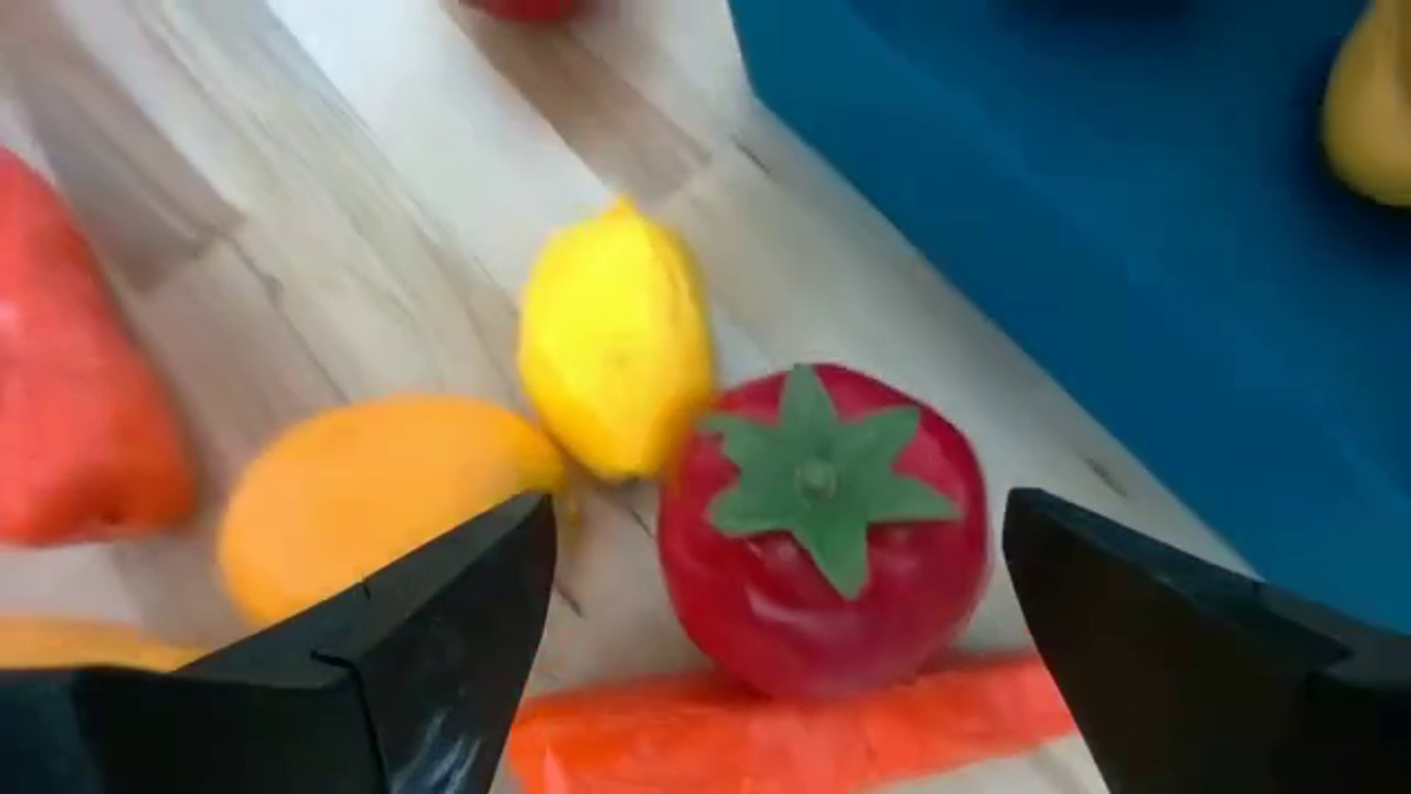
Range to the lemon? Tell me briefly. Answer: Close to 156 mm.
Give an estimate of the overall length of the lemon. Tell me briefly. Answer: Roughly 68 mm.
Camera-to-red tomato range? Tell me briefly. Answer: About 122 mm from the camera.
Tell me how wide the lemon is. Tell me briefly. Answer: 45 mm, roughly.
